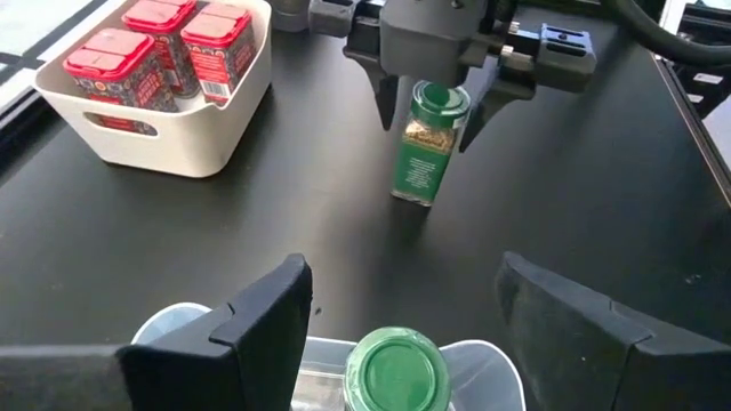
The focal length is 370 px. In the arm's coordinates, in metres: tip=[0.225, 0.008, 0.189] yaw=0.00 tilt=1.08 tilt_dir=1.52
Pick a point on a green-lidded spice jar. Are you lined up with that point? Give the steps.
Green-lidded spice jar: at (396, 375)
Going straight down, the gripper lands at: (377, 357)
Offset right in the picture ≈ 0.008 m
Offset up in the picture ≈ -0.007 m
Picture right, in the arm's axes = (cos(yaw), sin(yaw)) = (cos(0.00), sin(0.00)) = (1.000, 0.000)
Picture up, in the arm's axes = (-sin(yaw), cos(yaw)) = (0.000, 1.000)
Move = offset right × picture right + offset up × picture up = 0.008 × (1.000, 0.000) + (-0.007) × (0.000, 1.000) = (0.008, -0.007) m
New position = tip + move = (0.225, 0.008) + (0.008, -0.007) = (0.233, 0.001) m
Distance to move = √(0.008² + (-0.007)²) = 0.011 m
Lined up (within 0.02 m)? 0.011 < 0.02, so yes
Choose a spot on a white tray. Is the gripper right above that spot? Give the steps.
White tray: at (189, 152)
Going straight down, the gripper lands at: (377, 357)
Offset right in the picture ≈ -0.152 m
Offset up in the picture ≈ 0.186 m
Picture right, in the arm's axes = (cos(yaw), sin(yaw)) = (cos(0.00), sin(0.00)) = (1.000, 0.000)
Picture up, in the arm's axes = (-sin(yaw), cos(yaw)) = (0.000, 1.000)
Move = offset right × picture right + offset up × picture up = -0.152 × (1.000, 0.000) + 0.186 × (0.000, 1.000) = (-0.152, 0.186) m
New position = tip + move = (0.225, 0.008) + (-0.152, 0.186) = (0.073, 0.194) m
Distance to move = √((-0.152)² + 0.186²) = 0.240 m
Lined up (within 0.02 m)? 0.240 ≥ 0.02, so no
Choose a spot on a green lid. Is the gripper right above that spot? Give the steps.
Green lid: at (440, 103)
Going straight down, the gripper lands at: (377, 357)
Offset right in the picture ≈ 0.048 m
Offset up in the picture ≈ 0.183 m
Picture right, in the arm's axes = (cos(yaw), sin(yaw)) = (cos(0.00), sin(0.00)) = (1.000, 0.000)
Picture up, in the arm's axes = (-sin(yaw), cos(yaw)) = (0.000, 1.000)
Move = offset right × picture right + offset up × picture up = 0.048 × (1.000, 0.000) + 0.183 × (0.000, 1.000) = (0.048, 0.183) m
New position = tip + move = (0.225, 0.008) + (0.048, 0.183) = (0.273, 0.191) m
Distance to move = √(0.048² + 0.183²) = 0.189 m
Lined up (within 0.02 m)? 0.189 ≥ 0.02, so no
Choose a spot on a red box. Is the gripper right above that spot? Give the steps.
Red box: at (217, 34)
Going straight down, the gripper lands at: (377, 357)
Offset right in the picture ≈ -0.142 m
Offset up in the picture ≈ 0.280 m
Picture right, in the arm's axes = (cos(yaw), sin(yaw)) = (cos(0.00), sin(0.00)) = (1.000, 0.000)
Picture up, in the arm's axes = (-sin(yaw), cos(yaw)) = (0.000, 1.000)
Move = offset right × picture right + offset up × picture up = -0.142 × (1.000, 0.000) + 0.280 × (0.000, 1.000) = (-0.142, 0.280) m
New position = tip + move = (0.225, 0.008) + (-0.142, 0.280) = (0.083, 0.288) m
Distance to move = √((-0.142)² + 0.280²) = 0.314 m
Lined up (within 0.02 m)? 0.314 ≥ 0.02, so no
